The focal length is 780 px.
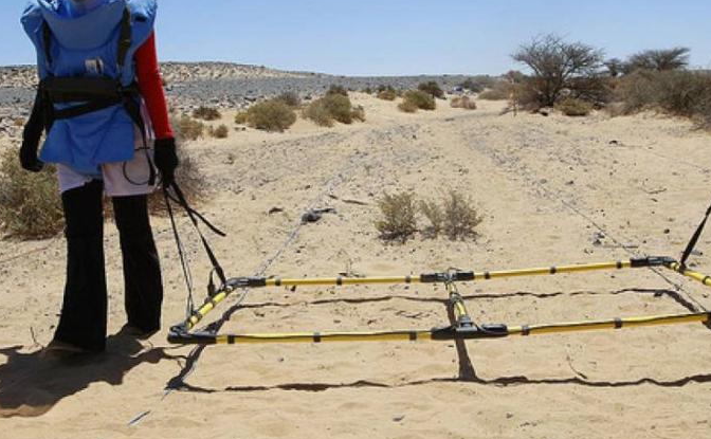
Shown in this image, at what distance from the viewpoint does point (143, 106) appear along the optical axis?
4.31 metres

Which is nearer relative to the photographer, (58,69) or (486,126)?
(58,69)

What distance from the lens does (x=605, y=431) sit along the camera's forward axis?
10.2ft

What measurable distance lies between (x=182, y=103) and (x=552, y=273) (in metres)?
32.8

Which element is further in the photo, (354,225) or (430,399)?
(354,225)

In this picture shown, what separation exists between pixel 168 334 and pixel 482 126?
683 inches

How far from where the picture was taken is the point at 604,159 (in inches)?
477

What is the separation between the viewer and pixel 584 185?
31.1 feet

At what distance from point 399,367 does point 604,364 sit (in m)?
1.03

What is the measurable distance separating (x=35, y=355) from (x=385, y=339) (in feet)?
6.61

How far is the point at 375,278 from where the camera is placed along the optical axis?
501 cm

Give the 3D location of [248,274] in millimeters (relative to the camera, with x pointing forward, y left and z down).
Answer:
(6088, 804, 410)

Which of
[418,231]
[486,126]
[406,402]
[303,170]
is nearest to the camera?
[406,402]

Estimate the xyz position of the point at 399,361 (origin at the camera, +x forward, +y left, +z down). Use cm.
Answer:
(411, -24, 73)

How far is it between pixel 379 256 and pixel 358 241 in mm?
611

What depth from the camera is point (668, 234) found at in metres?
6.54

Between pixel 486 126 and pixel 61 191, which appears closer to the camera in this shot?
pixel 61 191

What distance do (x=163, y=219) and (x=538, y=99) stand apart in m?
21.4

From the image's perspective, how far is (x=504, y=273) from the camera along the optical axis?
16.0ft

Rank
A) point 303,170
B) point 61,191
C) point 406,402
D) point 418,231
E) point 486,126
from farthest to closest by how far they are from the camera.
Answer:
point 486,126 → point 303,170 → point 418,231 → point 61,191 → point 406,402

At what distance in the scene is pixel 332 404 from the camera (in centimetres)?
359

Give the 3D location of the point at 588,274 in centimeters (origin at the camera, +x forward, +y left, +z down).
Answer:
(546, -167, 40)

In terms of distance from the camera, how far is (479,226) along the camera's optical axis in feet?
24.0
